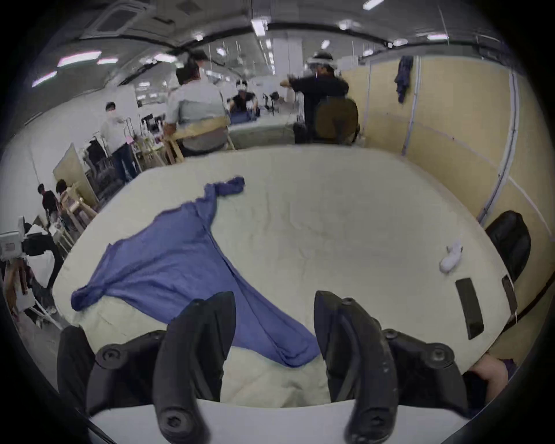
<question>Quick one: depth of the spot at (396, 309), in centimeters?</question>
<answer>22.9 centimeters</answer>
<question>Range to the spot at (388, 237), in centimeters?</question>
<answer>35.9 centimeters</answer>
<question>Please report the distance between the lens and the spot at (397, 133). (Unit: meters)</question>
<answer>1.220 meters</answer>
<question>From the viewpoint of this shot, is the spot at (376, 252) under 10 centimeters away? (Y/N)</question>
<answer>N</answer>
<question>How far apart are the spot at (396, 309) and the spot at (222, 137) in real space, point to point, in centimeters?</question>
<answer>144.9 centimeters</answer>
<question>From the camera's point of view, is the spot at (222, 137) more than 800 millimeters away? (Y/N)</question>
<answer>Y</answer>
